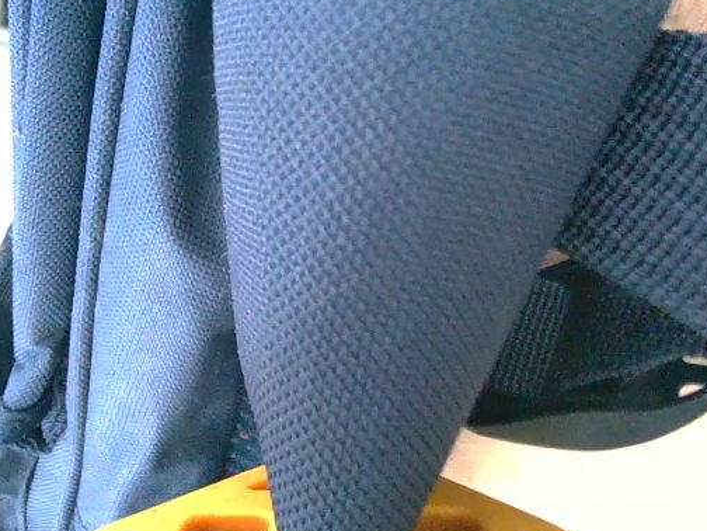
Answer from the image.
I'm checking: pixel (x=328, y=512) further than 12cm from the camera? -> No
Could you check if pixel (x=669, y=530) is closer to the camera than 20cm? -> Yes
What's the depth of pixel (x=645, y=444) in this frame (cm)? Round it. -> Close to 11cm.
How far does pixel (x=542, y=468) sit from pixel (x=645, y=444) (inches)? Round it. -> ~1in
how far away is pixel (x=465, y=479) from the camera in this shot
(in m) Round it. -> I'd estimate 0.14m.
